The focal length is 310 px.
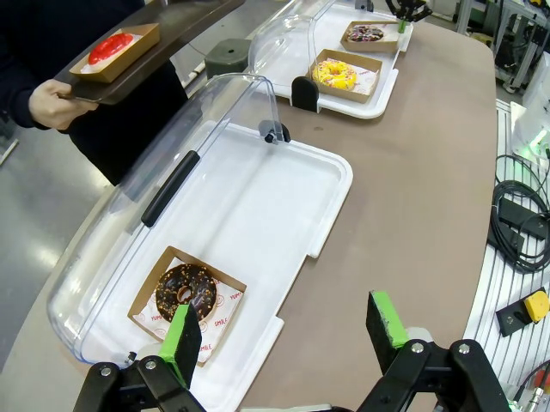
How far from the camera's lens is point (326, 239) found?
1.448 feet

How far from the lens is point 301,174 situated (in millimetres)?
524

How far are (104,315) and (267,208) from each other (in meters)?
0.33

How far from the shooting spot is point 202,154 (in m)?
0.34

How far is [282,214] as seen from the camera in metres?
0.49

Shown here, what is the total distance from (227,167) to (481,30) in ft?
8.54

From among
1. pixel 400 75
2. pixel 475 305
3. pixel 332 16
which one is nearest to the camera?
pixel 475 305

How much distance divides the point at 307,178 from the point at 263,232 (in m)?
0.12

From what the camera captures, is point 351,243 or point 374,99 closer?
point 351,243

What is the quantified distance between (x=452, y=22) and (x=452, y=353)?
3.05 meters

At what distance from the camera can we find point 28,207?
177.3 centimetres

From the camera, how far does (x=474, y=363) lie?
0.08 meters

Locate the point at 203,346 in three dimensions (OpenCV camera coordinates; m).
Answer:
(-0.099, 0.190, 0.398)

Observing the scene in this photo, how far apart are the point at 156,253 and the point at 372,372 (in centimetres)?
37.6

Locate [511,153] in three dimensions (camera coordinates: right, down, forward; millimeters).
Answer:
(657, -157, 670)

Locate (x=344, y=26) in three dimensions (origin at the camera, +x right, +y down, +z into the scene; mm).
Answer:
(195, -510, 743)

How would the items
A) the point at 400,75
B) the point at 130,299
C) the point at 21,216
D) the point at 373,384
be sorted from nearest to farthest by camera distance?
the point at 373,384 < the point at 130,299 < the point at 400,75 < the point at 21,216

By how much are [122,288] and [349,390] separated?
0.38 m

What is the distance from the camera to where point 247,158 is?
1.813 ft

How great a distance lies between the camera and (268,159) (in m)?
0.55

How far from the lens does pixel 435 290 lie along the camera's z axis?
0.41m

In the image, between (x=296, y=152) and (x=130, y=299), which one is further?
(x=296, y=152)

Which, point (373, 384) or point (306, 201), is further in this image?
point (306, 201)
